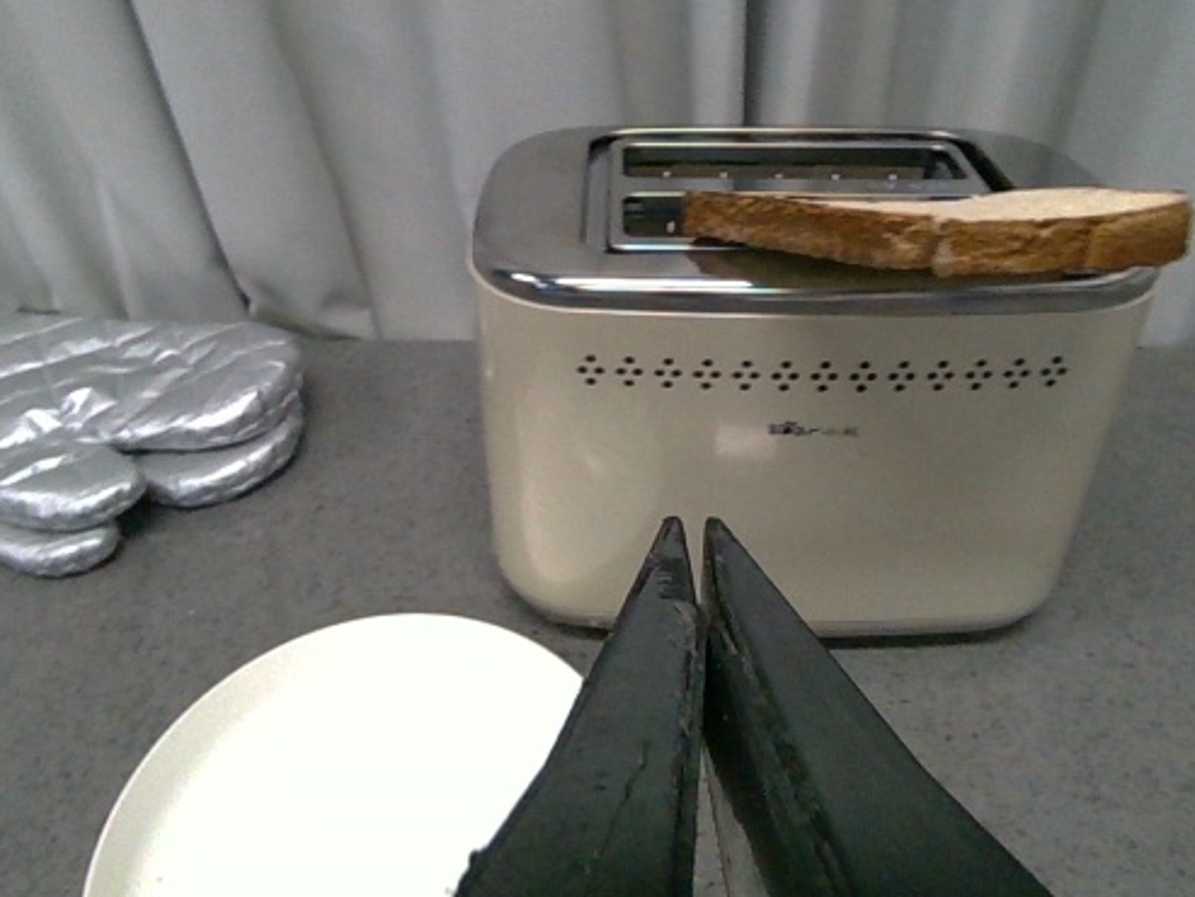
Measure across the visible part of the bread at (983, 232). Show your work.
True size ≈ 14.0 cm
Edges: (694, 236), (1191, 230)
Size in the image = √((1191 − 694)² + (236 − 230)²) = 497 px
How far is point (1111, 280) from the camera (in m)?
0.319
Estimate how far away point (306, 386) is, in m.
0.595
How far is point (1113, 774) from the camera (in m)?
0.363
